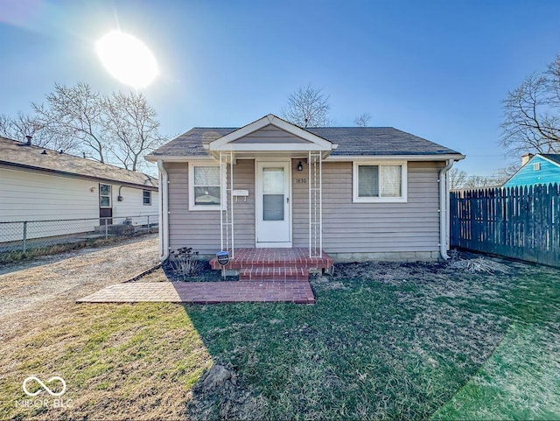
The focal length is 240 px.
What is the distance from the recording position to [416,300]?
12.3 ft

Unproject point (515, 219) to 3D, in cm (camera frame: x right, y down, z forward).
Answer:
(606, 22, 604)

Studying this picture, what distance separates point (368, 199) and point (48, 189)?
12.5 meters

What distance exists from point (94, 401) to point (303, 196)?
201 inches

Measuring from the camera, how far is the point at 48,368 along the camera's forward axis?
2188mm

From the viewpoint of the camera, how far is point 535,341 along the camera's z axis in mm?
2605

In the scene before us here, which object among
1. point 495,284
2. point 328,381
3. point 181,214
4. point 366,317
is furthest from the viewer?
point 181,214

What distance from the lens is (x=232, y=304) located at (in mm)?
3604

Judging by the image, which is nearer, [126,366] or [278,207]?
[126,366]

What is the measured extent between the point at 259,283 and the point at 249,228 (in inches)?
73.9

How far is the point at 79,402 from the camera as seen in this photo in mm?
1818

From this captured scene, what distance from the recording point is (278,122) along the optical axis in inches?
189

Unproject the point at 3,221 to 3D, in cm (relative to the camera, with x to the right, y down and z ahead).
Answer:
(-957, 39, 812)

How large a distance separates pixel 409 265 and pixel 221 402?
5.45m

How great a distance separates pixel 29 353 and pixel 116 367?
3.58 ft

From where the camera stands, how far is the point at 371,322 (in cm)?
305

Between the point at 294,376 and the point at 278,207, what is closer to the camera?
the point at 294,376

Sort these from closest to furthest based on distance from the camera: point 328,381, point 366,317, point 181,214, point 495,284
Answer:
point 328,381, point 366,317, point 495,284, point 181,214

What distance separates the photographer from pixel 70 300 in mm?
3854

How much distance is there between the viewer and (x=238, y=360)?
229 cm

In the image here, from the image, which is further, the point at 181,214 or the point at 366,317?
the point at 181,214

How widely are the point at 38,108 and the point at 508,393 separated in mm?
27772

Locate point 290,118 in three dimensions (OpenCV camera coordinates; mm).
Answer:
(743, -6780, 17344)
